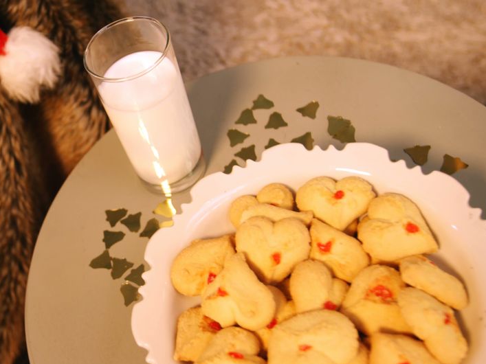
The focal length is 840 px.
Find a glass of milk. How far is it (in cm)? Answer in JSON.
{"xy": [146, 102], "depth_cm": 55.1}
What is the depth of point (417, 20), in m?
0.835
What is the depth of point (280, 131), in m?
0.615
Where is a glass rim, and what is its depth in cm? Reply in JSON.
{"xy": [121, 22], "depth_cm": 57.6}
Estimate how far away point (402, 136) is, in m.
0.583
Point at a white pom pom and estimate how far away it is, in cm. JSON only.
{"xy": [28, 64], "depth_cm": 66.3}
